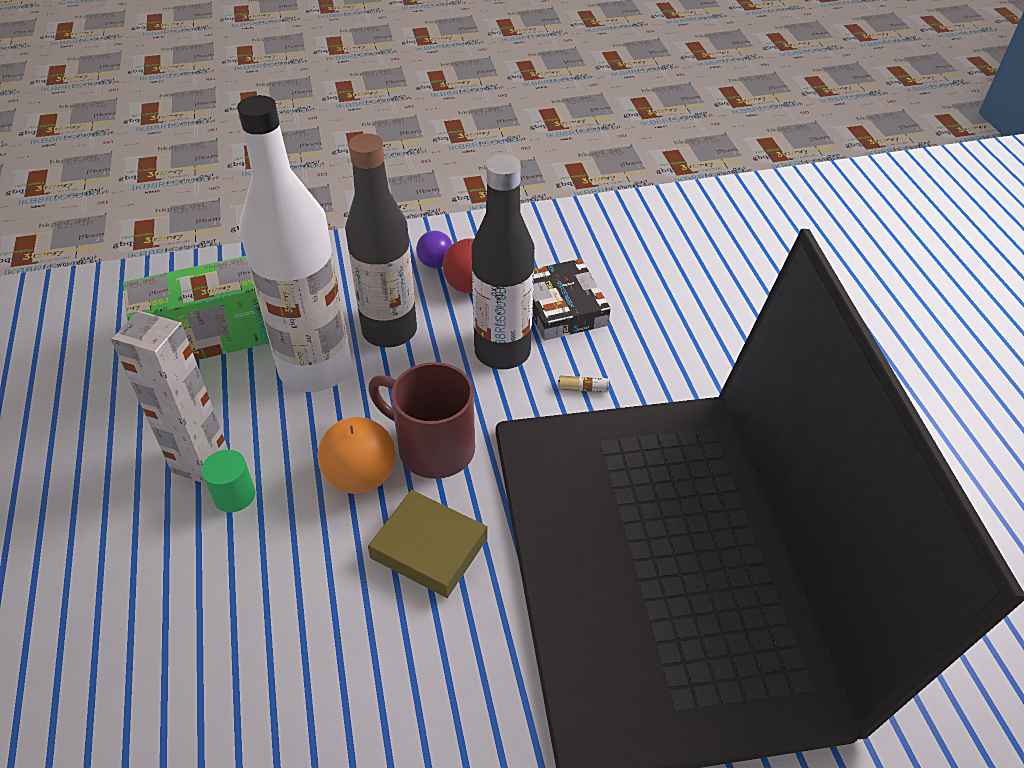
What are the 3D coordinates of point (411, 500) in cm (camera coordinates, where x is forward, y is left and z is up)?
(79.8, 8.9, -10.3)

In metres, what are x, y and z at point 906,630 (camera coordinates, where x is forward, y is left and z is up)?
(0.617, -0.271, -0.169)

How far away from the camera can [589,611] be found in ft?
2.424

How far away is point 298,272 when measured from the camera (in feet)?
2.607

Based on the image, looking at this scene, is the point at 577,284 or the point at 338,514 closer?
the point at 338,514

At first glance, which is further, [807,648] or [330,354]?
[330,354]

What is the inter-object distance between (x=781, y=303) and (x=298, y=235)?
1.379 ft

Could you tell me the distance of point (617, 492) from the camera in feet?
2.680

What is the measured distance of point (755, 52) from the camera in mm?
2731

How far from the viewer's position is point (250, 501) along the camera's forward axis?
81.8cm

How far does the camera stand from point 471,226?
1090 mm

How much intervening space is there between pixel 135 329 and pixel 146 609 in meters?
0.234

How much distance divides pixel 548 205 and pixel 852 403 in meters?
0.544

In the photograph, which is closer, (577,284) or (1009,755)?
(1009,755)

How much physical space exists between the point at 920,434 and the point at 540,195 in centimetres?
172.8

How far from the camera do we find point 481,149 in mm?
2374

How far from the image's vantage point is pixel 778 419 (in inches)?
30.83
